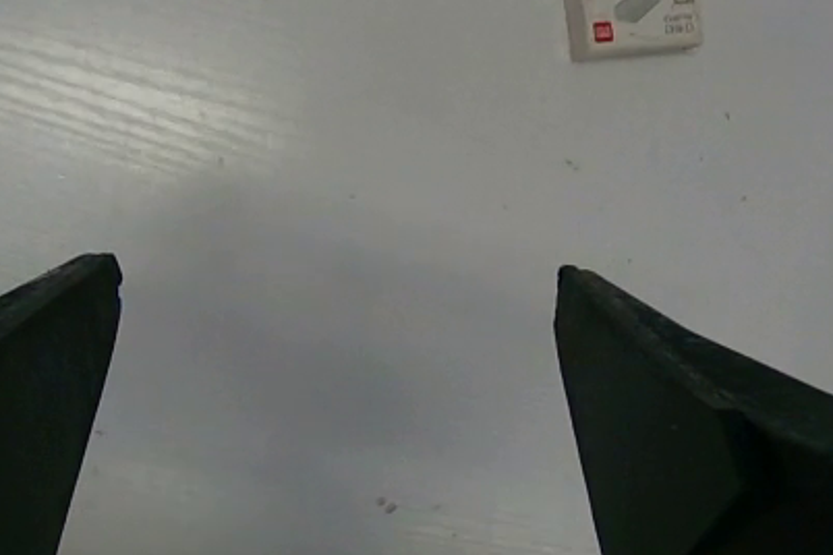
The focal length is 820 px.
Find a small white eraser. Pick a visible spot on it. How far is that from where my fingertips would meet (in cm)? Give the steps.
Where the fingertips would meet: pixel (331, 280), depth ~ 14.9 cm
Small white eraser: pixel (620, 17), depth ~ 33.1 cm
Ahead = object depth - fingertip depth = 33.1 - 14.9 = 18.2 cm
Right of the fingertips ~ 11.0 cm
Down from the fingertips ~ -8.7 cm
Distance = sqrt(ahead**2 + right**2 + down**2) = sqrt(18.2**2 + 11.0**2 + (-8.7)**2) = 23.0 cm
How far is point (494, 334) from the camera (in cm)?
33.7
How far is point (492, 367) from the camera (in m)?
0.337
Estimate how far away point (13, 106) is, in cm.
29.9
